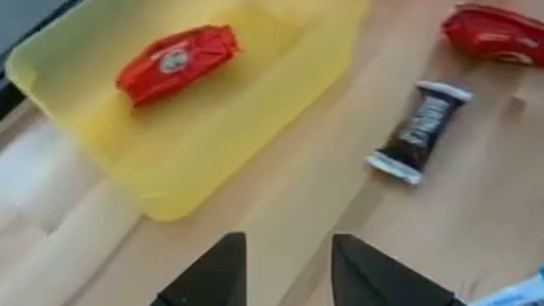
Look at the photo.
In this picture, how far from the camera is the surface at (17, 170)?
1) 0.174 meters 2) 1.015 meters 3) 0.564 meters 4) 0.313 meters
4
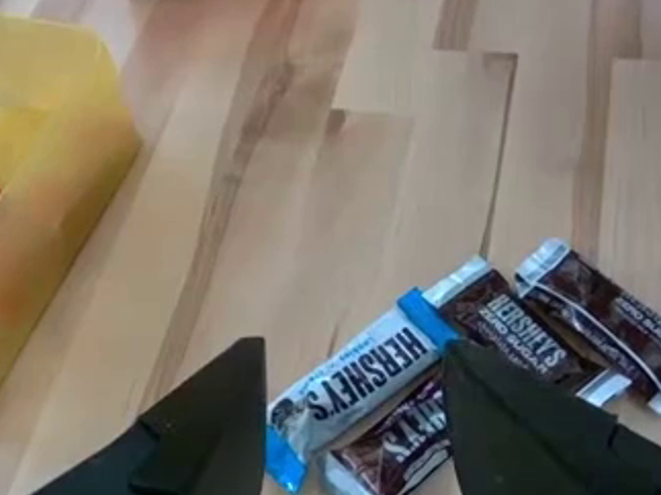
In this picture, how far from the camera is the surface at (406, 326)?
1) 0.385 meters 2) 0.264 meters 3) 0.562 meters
2
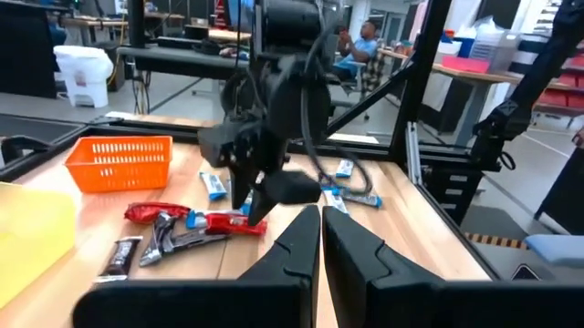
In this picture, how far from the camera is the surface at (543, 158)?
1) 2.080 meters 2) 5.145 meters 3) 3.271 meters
3
